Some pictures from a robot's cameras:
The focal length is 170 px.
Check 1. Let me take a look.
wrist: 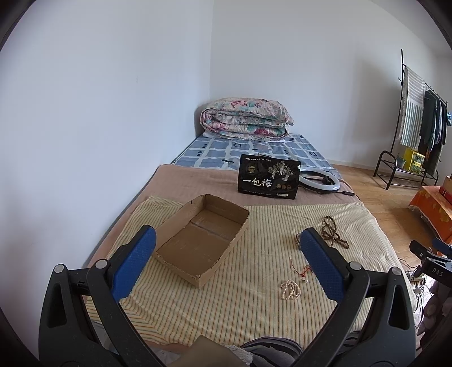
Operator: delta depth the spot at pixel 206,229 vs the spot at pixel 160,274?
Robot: Approx. 0.140m.
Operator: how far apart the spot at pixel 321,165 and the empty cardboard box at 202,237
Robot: Approx. 0.910m.
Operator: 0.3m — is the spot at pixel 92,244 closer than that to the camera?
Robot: No.
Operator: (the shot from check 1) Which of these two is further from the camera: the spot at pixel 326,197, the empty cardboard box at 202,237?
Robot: The spot at pixel 326,197.
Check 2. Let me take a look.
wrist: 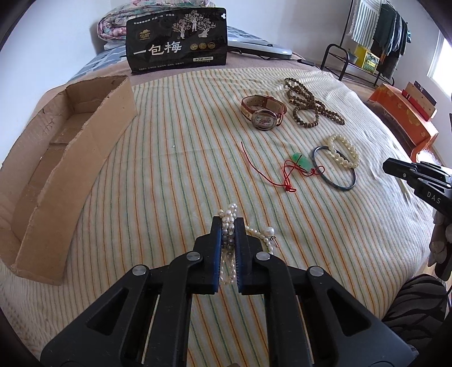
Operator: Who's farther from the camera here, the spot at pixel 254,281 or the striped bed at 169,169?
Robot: The striped bed at 169,169.
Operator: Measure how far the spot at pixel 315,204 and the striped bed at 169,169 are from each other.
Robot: Approx. 0.150m.
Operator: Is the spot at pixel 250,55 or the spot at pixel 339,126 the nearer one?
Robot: The spot at pixel 339,126.
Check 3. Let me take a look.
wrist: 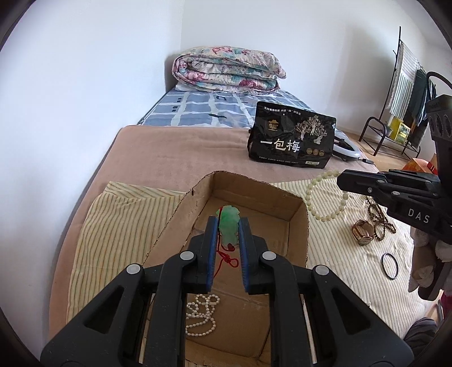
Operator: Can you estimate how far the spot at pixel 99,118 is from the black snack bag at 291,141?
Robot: Approx. 0.504m.
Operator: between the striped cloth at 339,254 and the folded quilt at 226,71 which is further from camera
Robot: The folded quilt.
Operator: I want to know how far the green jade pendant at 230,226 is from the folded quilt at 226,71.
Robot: Approx. 1.098m.
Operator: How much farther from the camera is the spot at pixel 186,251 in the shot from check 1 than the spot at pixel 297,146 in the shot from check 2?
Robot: 0.214m.
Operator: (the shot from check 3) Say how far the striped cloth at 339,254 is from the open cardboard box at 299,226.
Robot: Approx. 0.114m.
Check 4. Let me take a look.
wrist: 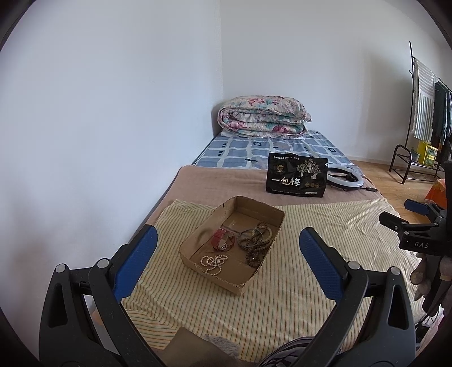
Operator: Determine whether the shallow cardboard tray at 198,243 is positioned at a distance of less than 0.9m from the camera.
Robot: Yes.
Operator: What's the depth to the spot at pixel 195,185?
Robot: Approx. 0.703m.
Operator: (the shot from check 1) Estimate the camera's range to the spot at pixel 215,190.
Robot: Approx. 0.694m.
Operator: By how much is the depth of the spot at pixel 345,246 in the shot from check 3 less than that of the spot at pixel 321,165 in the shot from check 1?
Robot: 0.754m.
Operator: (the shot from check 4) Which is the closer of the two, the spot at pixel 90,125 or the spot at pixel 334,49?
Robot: The spot at pixel 90,125.
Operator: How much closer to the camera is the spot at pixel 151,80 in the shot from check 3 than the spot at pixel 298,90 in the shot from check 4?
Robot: 0.832m.
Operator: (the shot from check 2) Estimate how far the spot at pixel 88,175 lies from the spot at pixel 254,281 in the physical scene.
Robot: Approx. 0.174m.
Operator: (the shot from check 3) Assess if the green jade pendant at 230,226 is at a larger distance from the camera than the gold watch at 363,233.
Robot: No.
